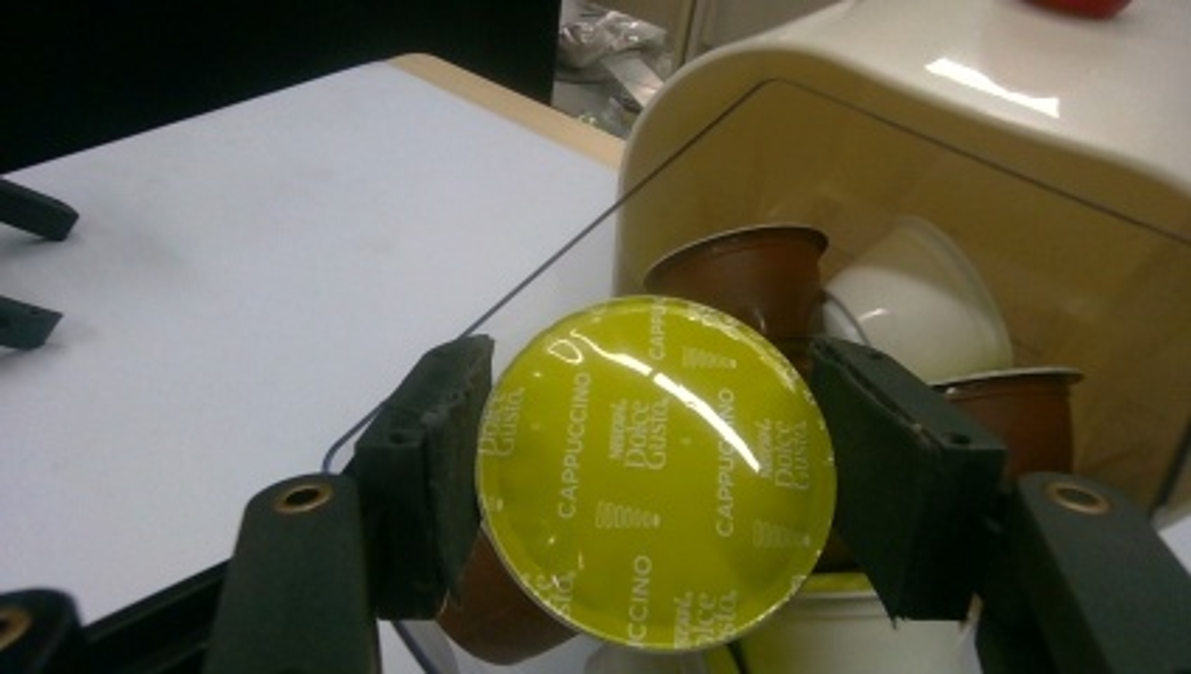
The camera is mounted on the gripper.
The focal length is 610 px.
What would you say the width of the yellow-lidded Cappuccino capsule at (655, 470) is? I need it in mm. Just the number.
51
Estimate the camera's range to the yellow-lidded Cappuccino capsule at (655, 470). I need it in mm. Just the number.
86
